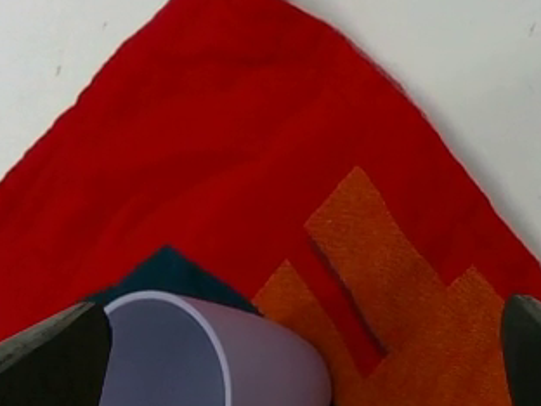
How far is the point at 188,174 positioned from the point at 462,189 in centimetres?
15.3

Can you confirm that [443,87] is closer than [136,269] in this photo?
Yes

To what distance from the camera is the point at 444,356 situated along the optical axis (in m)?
0.289

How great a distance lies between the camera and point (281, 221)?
13.61 inches

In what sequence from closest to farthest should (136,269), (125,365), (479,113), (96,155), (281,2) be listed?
(125,365)
(479,113)
(281,2)
(136,269)
(96,155)

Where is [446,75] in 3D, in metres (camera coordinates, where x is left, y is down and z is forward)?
(-0.084, -0.061, 0.324)

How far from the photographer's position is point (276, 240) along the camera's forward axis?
1.134ft

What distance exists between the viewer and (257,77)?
0.365m

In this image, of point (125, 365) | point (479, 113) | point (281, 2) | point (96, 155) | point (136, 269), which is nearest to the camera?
point (125, 365)

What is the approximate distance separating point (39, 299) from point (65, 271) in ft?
0.085

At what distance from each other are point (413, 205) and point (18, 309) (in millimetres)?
258

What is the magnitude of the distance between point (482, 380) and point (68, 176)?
0.270 meters

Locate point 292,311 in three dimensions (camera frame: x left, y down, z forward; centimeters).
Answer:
(-1.1, 5.3, 33.3)

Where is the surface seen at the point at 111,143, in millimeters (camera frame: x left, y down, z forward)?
(92, -35, 409)

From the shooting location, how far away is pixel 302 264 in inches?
13.21

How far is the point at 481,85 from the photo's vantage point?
31.4 centimetres

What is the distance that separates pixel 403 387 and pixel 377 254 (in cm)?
6.1

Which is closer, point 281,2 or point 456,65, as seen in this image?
point 456,65

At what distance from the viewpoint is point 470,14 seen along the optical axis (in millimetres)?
324

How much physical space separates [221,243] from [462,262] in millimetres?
129

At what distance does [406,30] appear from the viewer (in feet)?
1.113

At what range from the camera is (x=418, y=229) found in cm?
30.5

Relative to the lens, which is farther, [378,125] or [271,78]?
[271,78]
